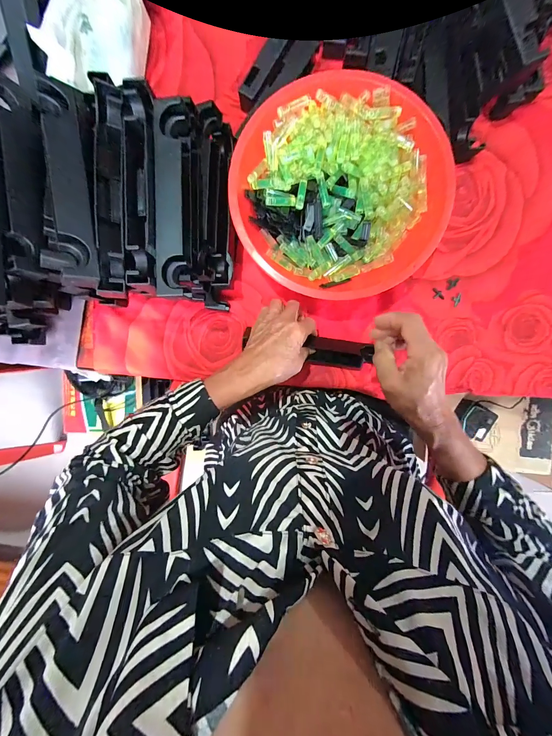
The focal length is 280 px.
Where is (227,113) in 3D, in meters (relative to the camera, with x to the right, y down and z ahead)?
(-0.067, -0.356, 0.398)

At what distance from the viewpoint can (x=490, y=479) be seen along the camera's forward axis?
0.291m

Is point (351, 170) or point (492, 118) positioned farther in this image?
point (492, 118)

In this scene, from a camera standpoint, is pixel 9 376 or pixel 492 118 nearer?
pixel 492 118

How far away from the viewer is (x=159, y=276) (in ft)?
0.945

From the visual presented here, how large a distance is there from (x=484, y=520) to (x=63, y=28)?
0.692m

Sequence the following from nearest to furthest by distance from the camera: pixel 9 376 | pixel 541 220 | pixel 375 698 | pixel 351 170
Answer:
pixel 375 698, pixel 351 170, pixel 541 220, pixel 9 376

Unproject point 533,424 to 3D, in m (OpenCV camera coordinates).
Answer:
(0.663, 0.146, 0.732)

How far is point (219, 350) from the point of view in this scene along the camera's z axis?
0.411m

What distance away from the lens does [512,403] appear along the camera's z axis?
2.416 ft

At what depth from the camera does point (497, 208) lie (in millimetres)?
399

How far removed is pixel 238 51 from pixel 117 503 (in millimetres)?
594

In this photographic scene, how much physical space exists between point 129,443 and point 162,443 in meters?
0.031

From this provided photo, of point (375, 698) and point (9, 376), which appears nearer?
point (375, 698)

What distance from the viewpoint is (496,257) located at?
40.3 centimetres

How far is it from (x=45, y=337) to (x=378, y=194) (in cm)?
48.8

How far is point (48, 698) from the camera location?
0.453ft

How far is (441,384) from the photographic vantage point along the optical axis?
0.942 feet

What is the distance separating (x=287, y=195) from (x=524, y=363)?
412 mm

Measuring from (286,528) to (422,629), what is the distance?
9.0 centimetres

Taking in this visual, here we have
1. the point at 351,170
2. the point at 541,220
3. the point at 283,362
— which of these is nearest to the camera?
the point at 283,362

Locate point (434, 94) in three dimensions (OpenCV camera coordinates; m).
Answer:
(0.201, -0.347, 0.361)

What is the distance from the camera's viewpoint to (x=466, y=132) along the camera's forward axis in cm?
37.5
